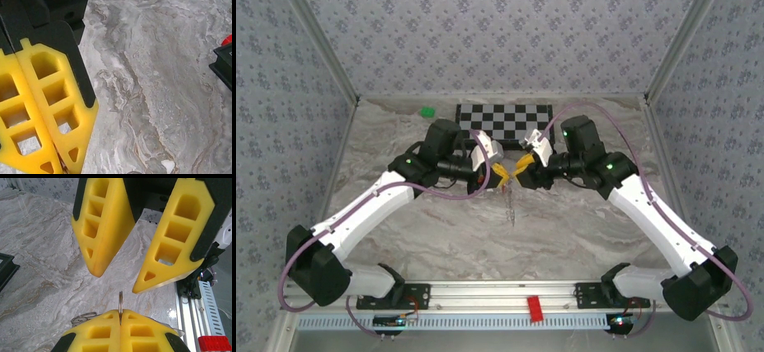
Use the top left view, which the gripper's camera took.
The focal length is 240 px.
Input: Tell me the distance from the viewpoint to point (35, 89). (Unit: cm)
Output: 9.5
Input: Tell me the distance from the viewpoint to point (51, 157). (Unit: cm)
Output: 9.8
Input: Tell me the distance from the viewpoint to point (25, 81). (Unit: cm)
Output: 9.5
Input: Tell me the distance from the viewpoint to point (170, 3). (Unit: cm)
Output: 59.1
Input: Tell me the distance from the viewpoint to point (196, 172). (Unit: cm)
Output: 35.6
